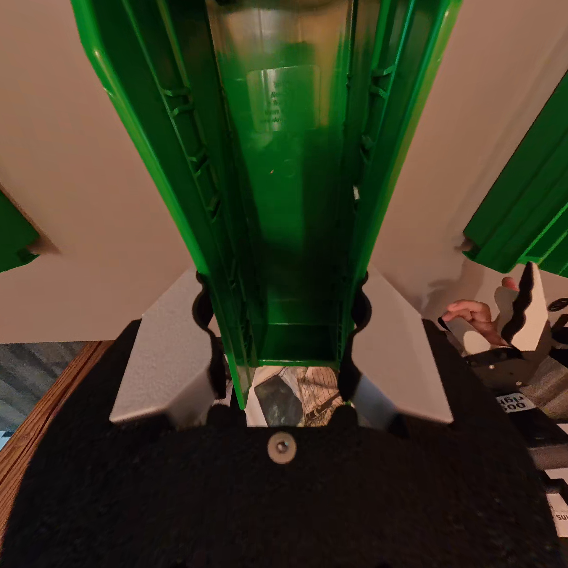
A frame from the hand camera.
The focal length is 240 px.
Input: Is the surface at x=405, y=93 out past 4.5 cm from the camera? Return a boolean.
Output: true
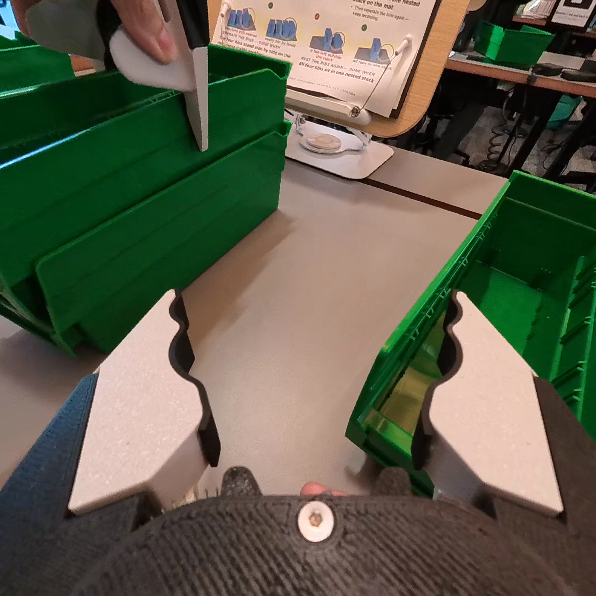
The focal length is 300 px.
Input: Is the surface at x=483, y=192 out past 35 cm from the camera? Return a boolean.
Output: true
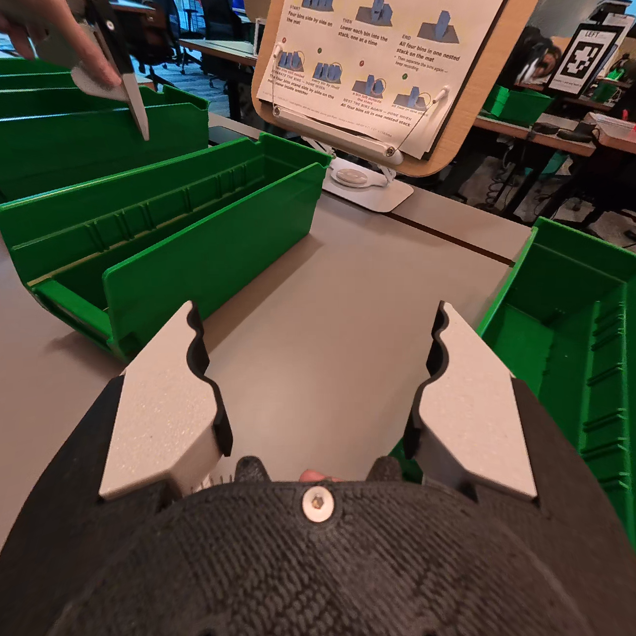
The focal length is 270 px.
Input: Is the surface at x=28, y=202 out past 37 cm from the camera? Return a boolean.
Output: false
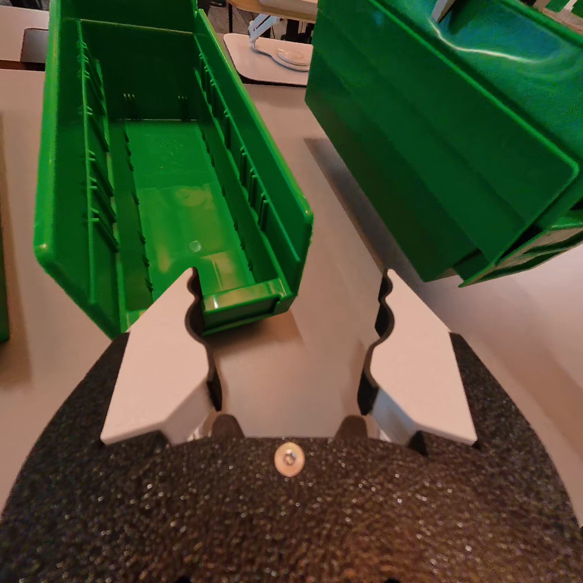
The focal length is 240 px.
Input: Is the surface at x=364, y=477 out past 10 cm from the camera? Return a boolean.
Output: false
